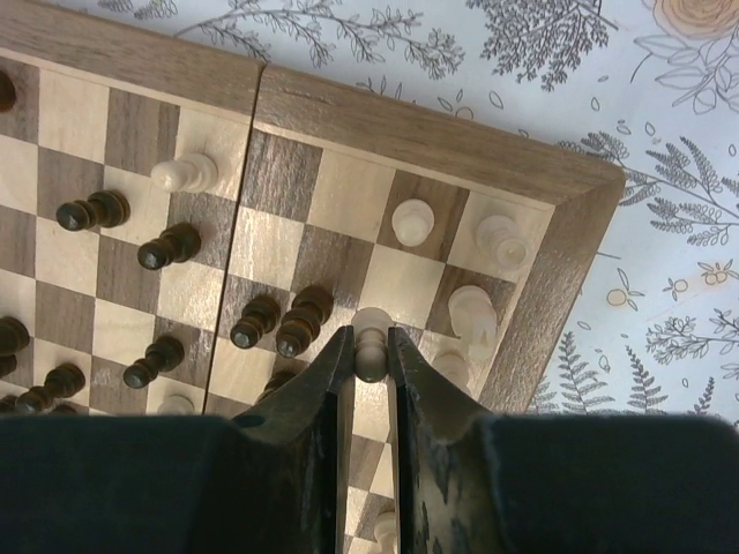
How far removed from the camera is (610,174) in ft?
0.552

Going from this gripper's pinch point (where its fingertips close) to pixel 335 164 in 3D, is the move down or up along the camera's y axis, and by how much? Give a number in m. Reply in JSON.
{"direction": "up", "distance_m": 0.065}

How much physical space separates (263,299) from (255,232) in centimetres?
2.9

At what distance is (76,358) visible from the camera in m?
0.217

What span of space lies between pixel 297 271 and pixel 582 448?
0.167 m

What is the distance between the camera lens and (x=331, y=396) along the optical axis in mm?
89

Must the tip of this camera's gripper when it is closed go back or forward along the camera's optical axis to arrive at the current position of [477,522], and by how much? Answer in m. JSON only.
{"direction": "back", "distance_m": 0.113}

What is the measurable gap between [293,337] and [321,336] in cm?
4.2

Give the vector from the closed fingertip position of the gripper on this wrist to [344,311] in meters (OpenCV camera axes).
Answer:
(-0.011, -0.007, 0.046)

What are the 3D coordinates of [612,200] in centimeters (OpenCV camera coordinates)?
(9.1, -3.1, 17.1)

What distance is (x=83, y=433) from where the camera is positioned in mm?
33

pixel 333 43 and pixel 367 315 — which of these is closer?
pixel 367 315

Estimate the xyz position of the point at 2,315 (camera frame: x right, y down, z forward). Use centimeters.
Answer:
(-17.9, 1.6, 21.5)

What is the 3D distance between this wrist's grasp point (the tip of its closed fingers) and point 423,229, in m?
0.042

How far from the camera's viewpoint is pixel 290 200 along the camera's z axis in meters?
0.182

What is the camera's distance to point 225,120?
6.91 inches

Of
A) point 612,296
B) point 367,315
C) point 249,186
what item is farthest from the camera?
point 612,296

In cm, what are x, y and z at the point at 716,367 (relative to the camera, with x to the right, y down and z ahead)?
(16.2, 4.1, 21.2)

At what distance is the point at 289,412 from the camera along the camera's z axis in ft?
0.265

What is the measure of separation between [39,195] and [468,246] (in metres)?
0.185

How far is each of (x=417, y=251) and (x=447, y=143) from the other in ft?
0.141

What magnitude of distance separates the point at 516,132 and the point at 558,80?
0.025 metres

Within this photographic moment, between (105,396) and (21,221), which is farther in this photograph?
(105,396)

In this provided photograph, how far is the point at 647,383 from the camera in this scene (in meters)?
0.218

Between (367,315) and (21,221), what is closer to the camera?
(367,315)

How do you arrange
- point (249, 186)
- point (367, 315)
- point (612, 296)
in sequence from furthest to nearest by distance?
point (612, 296), point (249, 186), point (367, 315)

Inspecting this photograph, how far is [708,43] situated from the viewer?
0.569 ft
